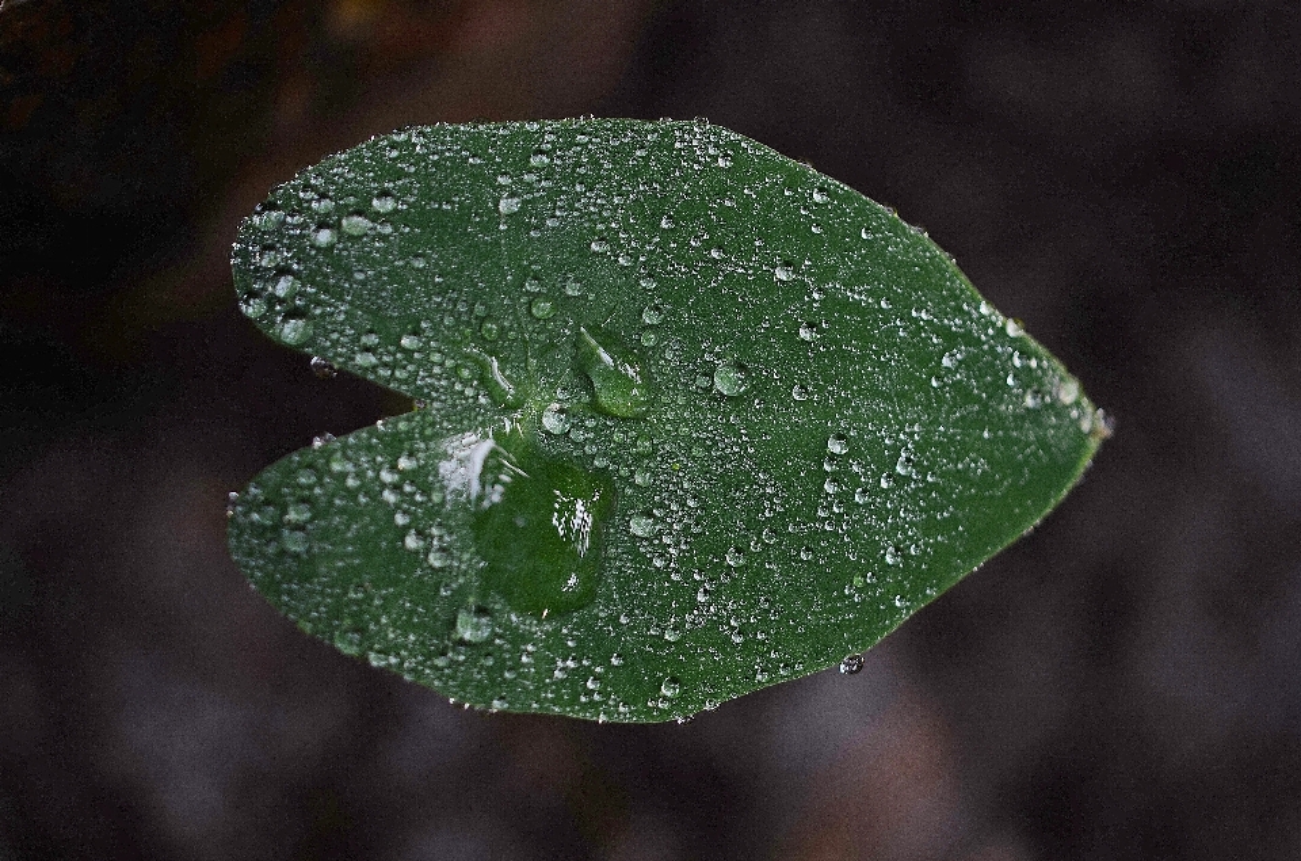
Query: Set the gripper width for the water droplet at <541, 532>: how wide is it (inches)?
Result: About 0.4in across.
